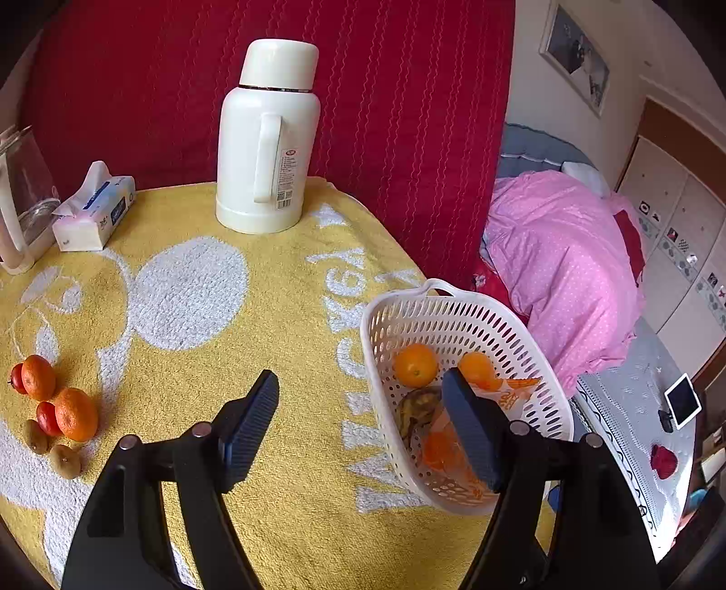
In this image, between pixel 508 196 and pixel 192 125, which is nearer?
pixel 192 125

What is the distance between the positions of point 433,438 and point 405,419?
2.8 cm

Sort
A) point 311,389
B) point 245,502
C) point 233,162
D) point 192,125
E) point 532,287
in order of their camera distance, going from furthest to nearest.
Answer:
1. point 532,287
2. point 192,125
3. point 233,162
4. point 311,389
5. point 245,502

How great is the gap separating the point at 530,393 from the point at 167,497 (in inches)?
9.90

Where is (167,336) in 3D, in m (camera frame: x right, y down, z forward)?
(-0.170, 0.033, 0.203)

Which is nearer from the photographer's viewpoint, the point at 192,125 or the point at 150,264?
the point at 150,264

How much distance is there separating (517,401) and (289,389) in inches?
6.48

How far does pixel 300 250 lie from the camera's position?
326mm

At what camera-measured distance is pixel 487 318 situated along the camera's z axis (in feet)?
0.813

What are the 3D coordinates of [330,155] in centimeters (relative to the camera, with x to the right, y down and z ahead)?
(-8.3, -40.2, 70.7)

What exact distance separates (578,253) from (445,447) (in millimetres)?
973

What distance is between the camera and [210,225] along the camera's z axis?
32.1 cm

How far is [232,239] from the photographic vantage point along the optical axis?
12.28 inches

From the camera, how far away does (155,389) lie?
0.549ft

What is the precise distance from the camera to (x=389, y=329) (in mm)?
217

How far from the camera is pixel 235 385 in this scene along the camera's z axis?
7.64 inches

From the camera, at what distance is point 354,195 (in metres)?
0.787
